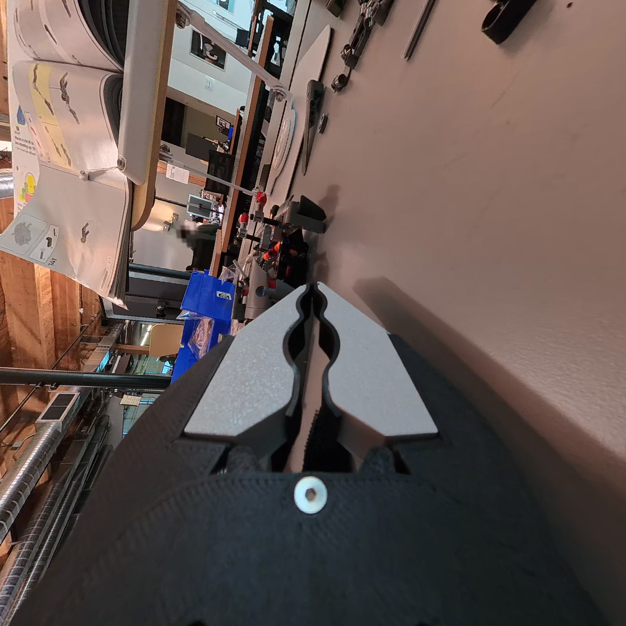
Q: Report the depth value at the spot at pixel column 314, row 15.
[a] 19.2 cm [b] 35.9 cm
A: b
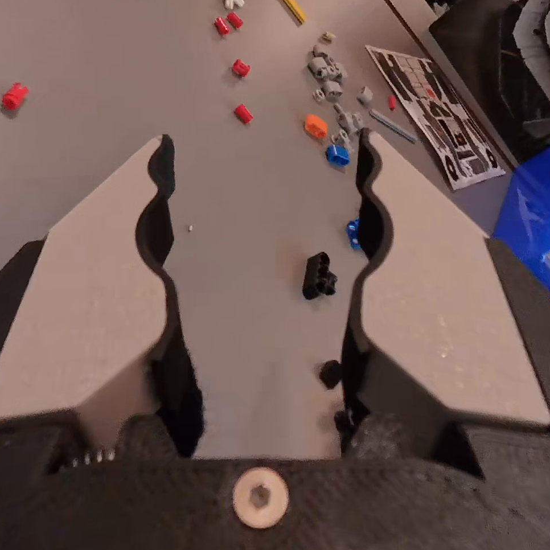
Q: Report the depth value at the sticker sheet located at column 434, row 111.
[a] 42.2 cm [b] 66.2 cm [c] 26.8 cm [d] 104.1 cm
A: a
